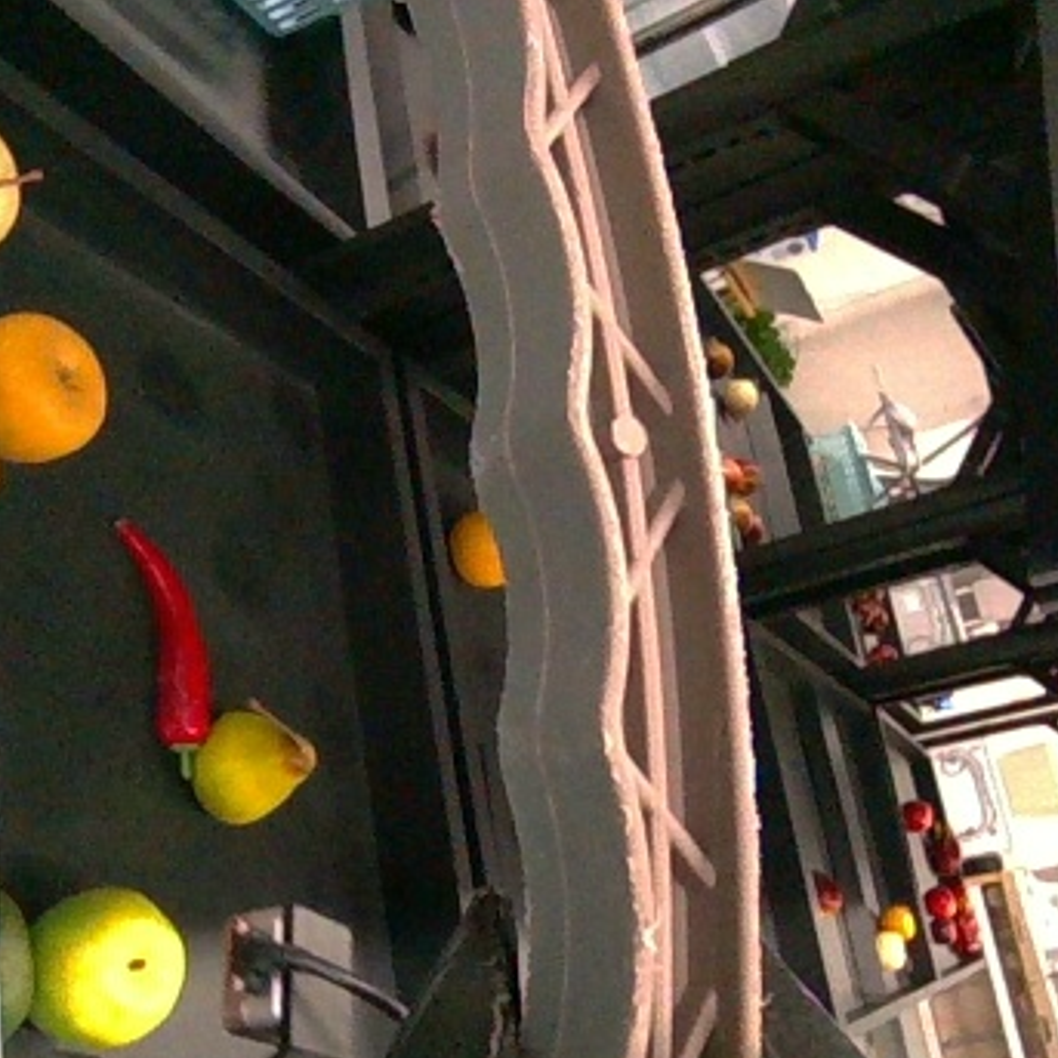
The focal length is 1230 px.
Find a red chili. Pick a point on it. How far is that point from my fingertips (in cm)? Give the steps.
Where the fingertips would meet: at (595, 930), depth ≈ 10.2 cm
Red chili: at (168, 640), depth ≈ 75.9 cm
Forward = object depth − fingertip depth = 75.9 − 10.2 = 65.7 cm
Right of the fingertips ≈ -20.6 cm
Down from the fingertips ≈ -4.1 cm
Straight-line distance = √(forward² + right² + down²) = √(65.7² + (-20.6)² + (-4.1)²) = 69.0 cm
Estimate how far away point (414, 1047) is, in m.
0.074
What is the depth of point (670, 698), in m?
0.083
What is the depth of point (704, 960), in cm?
7.9
